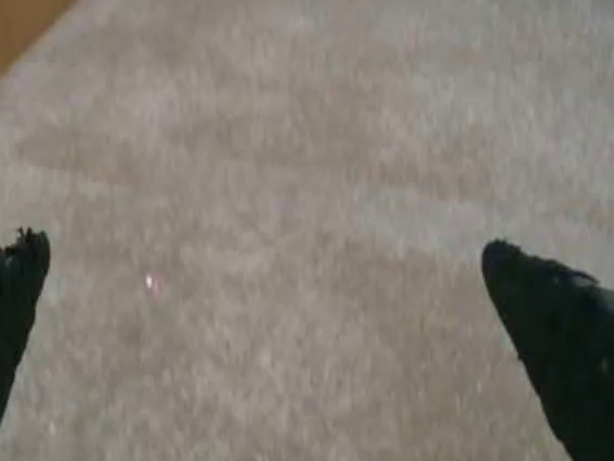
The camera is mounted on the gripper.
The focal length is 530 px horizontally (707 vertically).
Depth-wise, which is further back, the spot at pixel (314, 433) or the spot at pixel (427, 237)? the spot at pixel (427, 237)
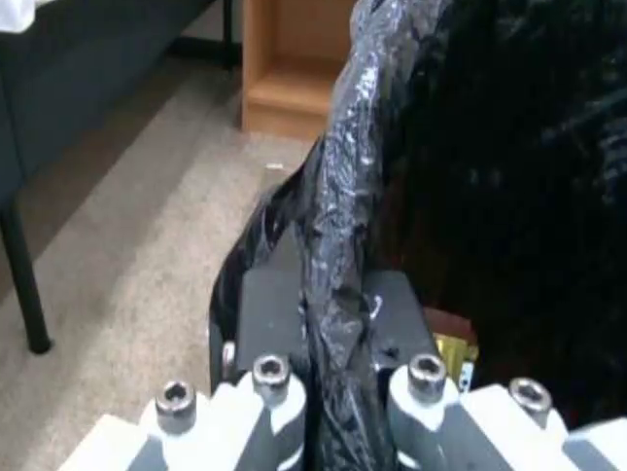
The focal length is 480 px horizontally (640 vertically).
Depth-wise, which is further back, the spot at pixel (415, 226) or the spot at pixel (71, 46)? the spot at pixel (71, 46)
